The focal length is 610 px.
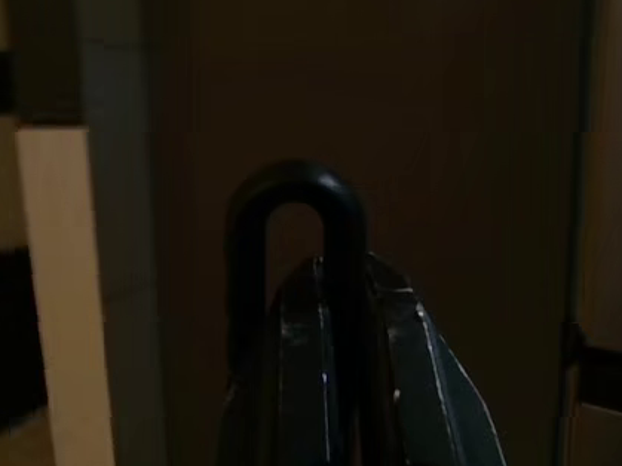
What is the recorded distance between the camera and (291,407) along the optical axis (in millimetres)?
70

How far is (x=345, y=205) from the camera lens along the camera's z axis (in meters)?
0.087

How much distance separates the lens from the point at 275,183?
0.285 ft

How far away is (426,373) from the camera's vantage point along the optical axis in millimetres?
74

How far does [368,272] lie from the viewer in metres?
0.092

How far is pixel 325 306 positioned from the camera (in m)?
0.084

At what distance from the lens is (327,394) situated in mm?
72

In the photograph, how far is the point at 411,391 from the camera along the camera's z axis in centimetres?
7.2
